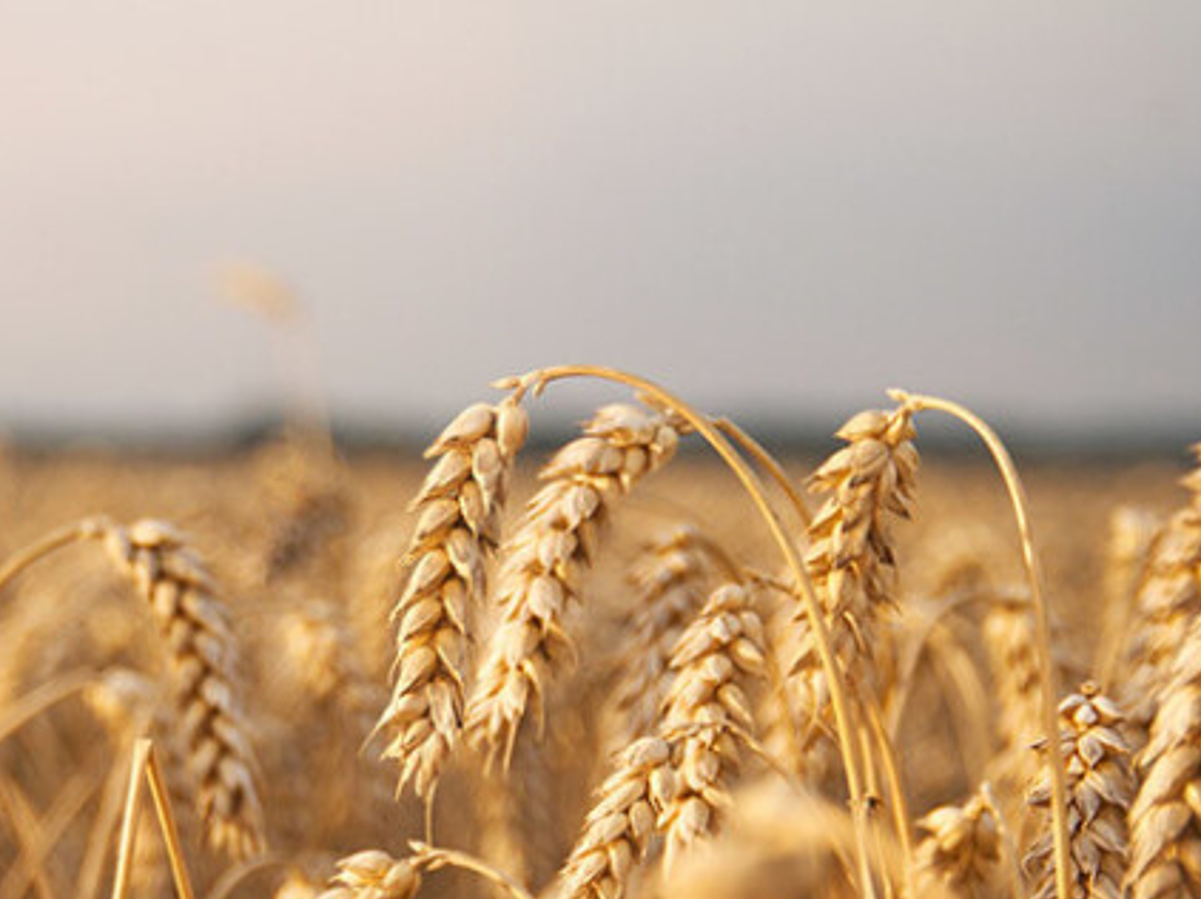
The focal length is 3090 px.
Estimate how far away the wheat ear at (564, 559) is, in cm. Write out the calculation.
Opposite edges: (642, 405), (467, 743)
Physical span ≈ 6.9 cm
Span in pixels = √((642 - 467)² + (743 - 405)²) = 381 px
Depth = focal length × physical span / span in pixels = 3090 × 6.9 / 381 = 56.0 cm
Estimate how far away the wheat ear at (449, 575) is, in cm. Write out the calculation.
Opposite edges: (487, 402), (399, 793)
Physical span ≈ 7.2 cm
Span in pixels = √((487 - 399)² + (793 - 402)²) = 401 px
Depth = focal length × physical span / span in pixels = 3090 × 7.2 / 401 = 55.5 cm
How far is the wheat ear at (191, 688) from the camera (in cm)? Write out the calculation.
Opposite edges: (140, 520), (257, 852)
Physical span ≈ 7.3 cm
Span in pixels = √((257 - 140)² + (852 - 520)²) = 352 px
Depth = focal length × physical span / span in pixels = 3090 × 7.3 / 352 = 64.1 cm
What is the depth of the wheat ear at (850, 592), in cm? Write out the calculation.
Opposite edges: (876, 408), (809, 776)
Physical span ≈ 6.8 cm
Span in pixels = √((876 - 809)² + (776 - 408)²) = 374 px
Depth = focal length × physical span / span in pixels = 3090 × 6.8 / 374 = 56.2 cm
